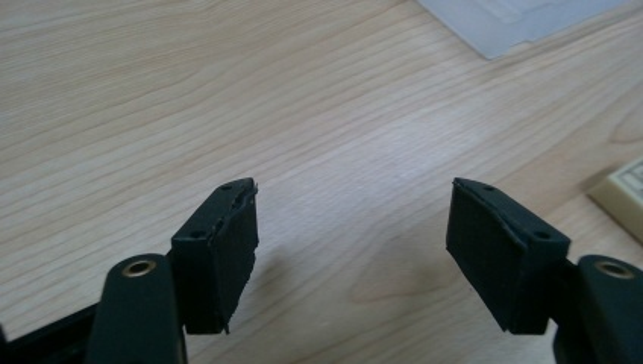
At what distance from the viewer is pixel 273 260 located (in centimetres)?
11.6

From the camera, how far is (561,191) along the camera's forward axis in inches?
4.98

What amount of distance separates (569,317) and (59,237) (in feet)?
0.51

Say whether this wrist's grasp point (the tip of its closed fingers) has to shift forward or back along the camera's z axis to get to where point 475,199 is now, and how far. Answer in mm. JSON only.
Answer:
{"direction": "back", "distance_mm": 31}

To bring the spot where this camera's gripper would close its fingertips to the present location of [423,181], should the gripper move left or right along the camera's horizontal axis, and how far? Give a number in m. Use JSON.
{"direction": "right", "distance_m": 0.031}

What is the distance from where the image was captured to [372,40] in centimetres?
17.3

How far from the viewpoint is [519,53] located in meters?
0.17

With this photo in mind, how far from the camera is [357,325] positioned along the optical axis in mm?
105

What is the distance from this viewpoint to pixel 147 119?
0.487ft

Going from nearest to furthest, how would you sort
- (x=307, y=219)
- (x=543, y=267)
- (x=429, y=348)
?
1. (x=543, y=267)
2. (x=429, y=348)
3. (x=307, y=219)

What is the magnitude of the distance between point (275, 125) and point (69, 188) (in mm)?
87

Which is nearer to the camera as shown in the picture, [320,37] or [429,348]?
[429,348]

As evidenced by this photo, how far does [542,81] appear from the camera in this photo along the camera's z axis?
156 millimetres

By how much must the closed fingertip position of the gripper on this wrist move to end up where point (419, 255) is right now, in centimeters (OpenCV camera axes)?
(2.4, 1.9, 0.3)

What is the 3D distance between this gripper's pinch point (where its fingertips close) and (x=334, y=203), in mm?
15

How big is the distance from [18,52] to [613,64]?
0.998 ft

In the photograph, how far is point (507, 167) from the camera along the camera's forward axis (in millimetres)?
132

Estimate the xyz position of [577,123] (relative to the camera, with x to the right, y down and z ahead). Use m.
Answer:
(0.113, -0.025, 0.143)

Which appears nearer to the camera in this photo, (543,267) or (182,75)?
(543,267)

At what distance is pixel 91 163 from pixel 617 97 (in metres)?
0.23

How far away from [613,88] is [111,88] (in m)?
0.24

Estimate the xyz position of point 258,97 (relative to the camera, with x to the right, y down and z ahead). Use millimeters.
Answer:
(-29, -39, 154)

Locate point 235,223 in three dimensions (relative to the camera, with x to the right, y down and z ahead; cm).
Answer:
(-2.0, 1.0, 7.8)

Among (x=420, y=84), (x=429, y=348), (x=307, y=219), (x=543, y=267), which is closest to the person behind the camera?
(x=543, y=267)

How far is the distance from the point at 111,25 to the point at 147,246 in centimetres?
14.0

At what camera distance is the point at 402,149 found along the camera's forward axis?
0.14 metres
